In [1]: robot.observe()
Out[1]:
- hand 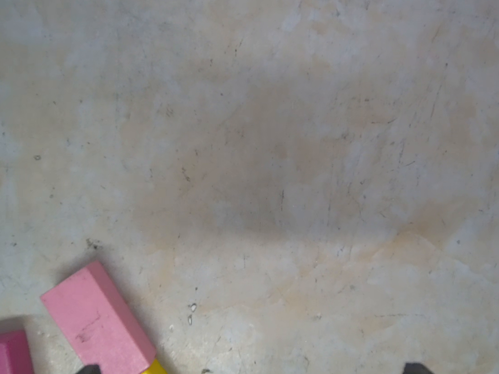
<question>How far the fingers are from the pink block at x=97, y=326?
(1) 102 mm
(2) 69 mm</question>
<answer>1</answer>
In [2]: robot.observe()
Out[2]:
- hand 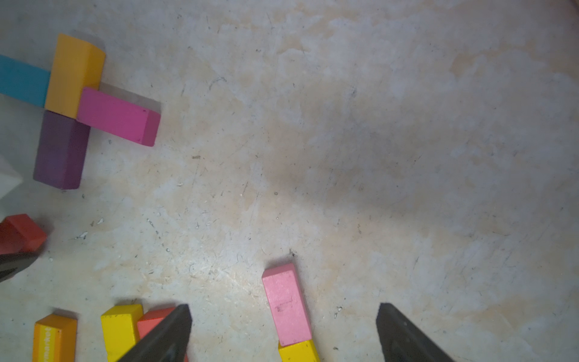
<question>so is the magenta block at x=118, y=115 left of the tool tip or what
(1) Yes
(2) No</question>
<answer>1</answer>
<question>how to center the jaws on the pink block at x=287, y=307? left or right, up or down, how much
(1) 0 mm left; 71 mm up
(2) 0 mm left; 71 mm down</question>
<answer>2</answer>
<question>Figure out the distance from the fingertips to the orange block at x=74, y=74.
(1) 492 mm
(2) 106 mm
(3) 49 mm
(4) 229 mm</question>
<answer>4</answer>
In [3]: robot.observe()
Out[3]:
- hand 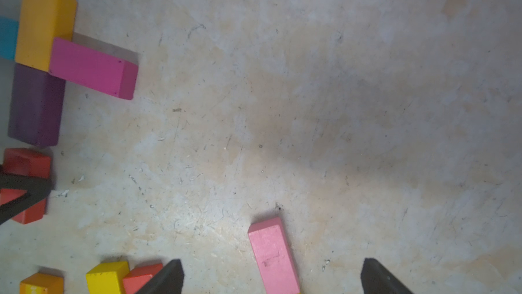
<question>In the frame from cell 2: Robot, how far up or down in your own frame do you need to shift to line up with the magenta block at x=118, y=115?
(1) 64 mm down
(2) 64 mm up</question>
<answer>2</answer>
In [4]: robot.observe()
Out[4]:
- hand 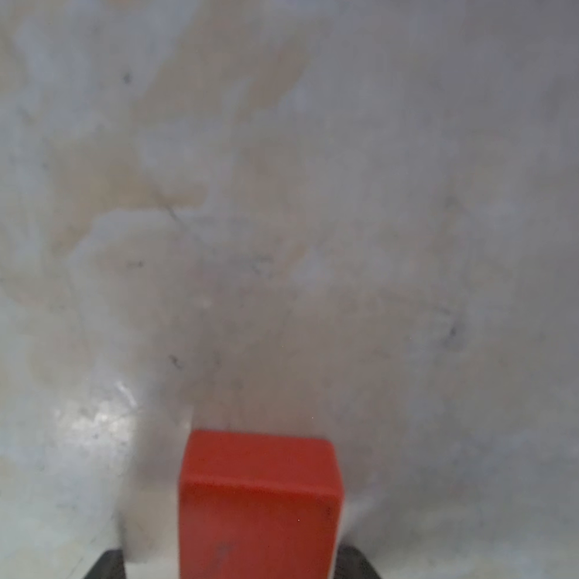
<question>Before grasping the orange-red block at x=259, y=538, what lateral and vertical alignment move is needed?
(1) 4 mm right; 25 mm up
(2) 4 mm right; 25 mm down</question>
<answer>1</answer>
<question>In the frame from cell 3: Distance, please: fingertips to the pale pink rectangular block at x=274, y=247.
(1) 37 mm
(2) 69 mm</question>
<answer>2</answer>
